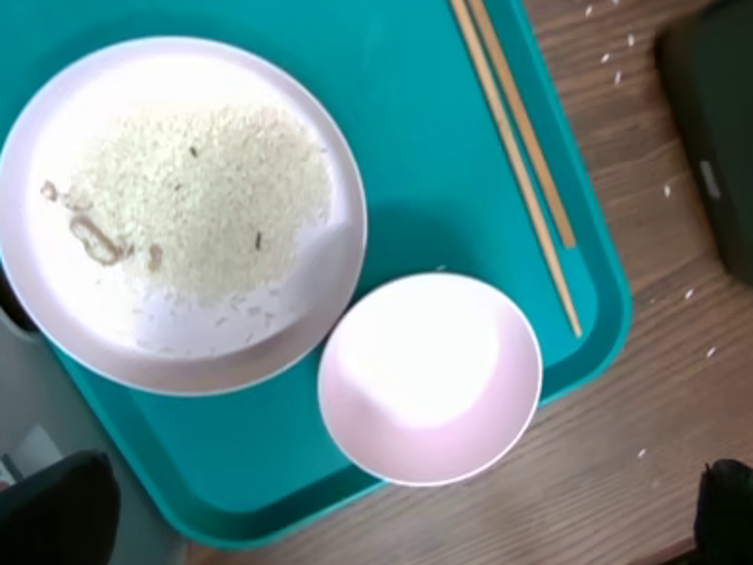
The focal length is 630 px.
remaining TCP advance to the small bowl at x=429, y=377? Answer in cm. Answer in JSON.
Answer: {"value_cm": 22.8}
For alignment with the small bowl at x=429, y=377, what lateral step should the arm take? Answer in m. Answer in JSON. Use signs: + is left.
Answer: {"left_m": -0.011}
